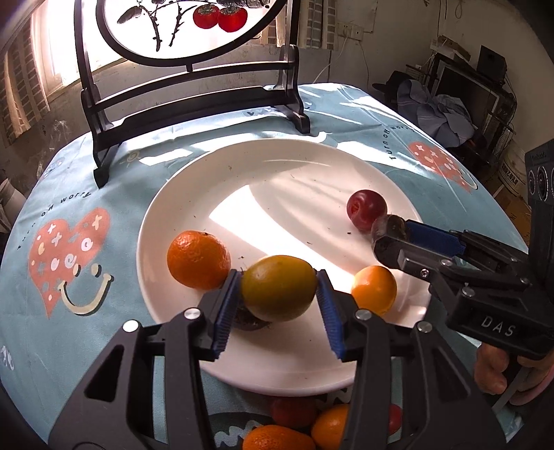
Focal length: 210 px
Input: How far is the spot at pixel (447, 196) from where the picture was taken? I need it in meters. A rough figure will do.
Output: I'd estimate 0.23 meters.
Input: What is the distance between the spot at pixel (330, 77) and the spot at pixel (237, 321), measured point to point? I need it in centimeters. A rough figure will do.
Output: Approximately 113 centimeters.
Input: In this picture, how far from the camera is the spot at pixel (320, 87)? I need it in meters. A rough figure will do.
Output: It's about 0.49 meters away.
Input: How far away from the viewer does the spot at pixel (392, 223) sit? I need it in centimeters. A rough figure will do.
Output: 13 centimeters or so.
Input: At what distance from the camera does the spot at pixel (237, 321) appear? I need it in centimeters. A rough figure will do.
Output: I'd estimate 12 centimeters.
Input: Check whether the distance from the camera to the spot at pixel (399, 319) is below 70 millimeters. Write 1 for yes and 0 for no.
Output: 0
